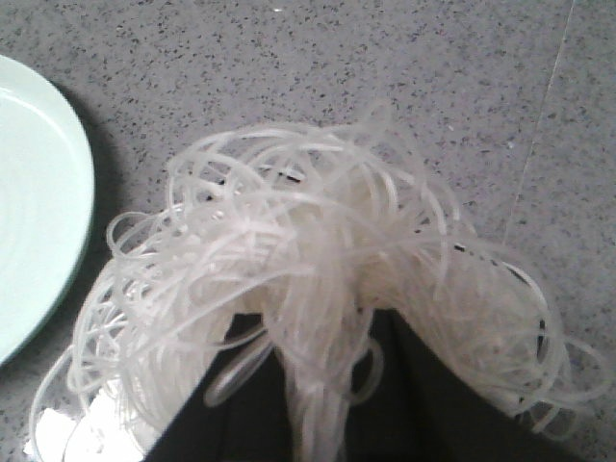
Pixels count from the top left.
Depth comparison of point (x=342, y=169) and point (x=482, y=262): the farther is point (x=482, y=262).
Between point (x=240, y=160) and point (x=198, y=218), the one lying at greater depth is point (x=240, y=160).
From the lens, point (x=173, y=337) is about 116 mm away.
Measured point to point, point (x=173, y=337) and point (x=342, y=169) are 65 mm apart.
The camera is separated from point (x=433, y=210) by 217 mm.
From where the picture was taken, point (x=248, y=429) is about 72 mm away.
